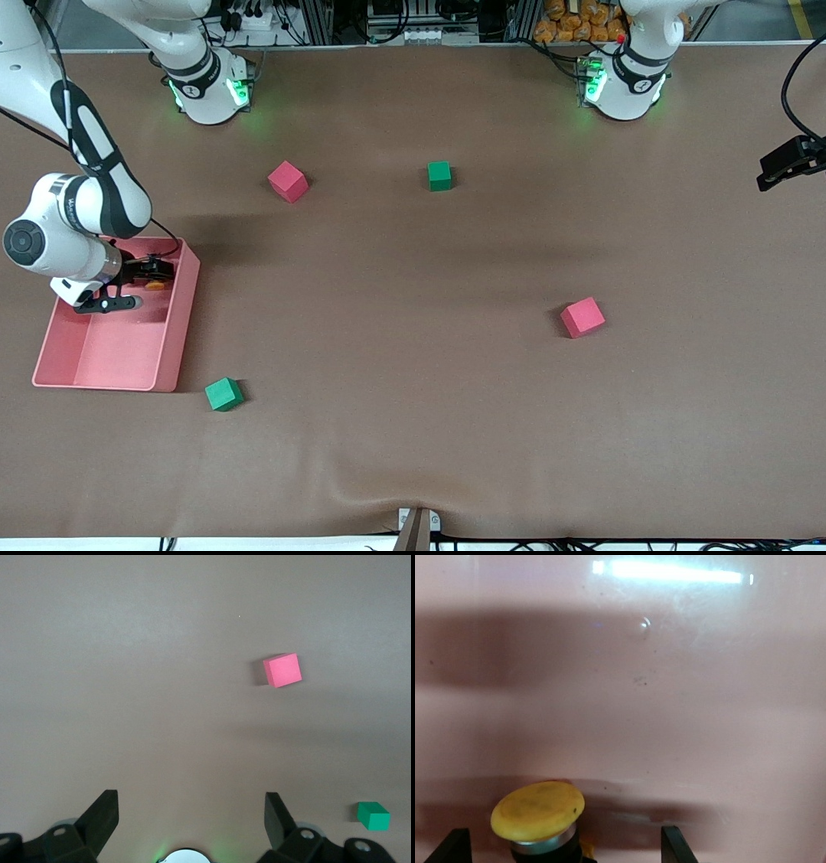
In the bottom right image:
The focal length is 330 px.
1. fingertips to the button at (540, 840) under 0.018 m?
Nope.
